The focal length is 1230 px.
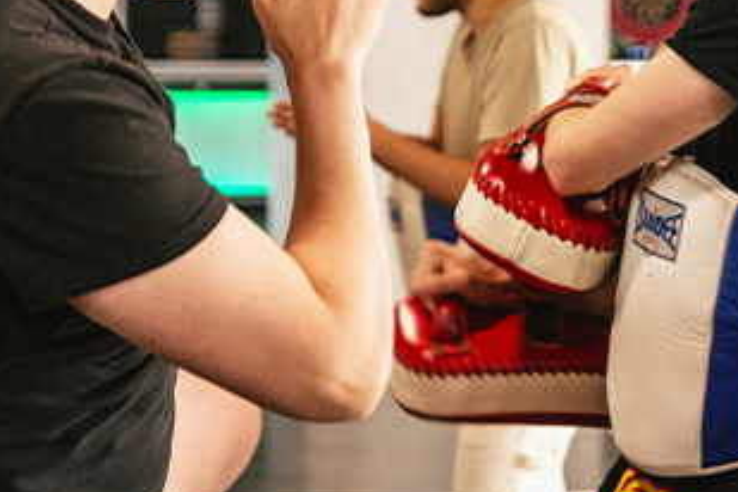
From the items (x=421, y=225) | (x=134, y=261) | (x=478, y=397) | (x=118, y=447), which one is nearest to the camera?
(x=134, y=261)

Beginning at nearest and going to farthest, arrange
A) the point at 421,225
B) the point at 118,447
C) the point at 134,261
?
the point at 134,261, the point at 118,447, the point at 421,225

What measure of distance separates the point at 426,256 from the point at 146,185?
0.94m

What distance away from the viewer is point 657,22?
748 centimetres

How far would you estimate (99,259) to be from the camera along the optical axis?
2.62 feet

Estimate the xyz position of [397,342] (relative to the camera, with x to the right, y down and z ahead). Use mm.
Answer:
(40, 134, 1726)

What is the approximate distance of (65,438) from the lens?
0.91 meters

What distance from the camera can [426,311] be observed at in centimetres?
174

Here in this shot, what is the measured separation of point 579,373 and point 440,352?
184 mm

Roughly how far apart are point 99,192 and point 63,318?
122 millimetres

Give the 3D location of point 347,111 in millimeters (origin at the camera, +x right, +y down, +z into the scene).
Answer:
(-17, -105, 951)

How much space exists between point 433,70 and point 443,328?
11.9 ft

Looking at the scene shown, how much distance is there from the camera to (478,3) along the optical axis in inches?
103

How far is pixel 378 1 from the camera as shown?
0.98 metres

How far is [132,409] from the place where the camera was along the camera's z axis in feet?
3.16

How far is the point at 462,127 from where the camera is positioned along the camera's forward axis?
2.58 metres

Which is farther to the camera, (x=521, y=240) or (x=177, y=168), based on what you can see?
(x=521, y=240)

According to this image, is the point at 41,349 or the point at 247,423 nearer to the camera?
the point at 41,349

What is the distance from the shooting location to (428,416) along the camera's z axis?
171cm

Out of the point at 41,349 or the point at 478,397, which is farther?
the point at 478,397

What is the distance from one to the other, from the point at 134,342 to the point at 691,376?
74 centimetres

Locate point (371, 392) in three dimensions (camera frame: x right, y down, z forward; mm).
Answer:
(2, 106, 906)

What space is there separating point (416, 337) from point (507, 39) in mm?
918
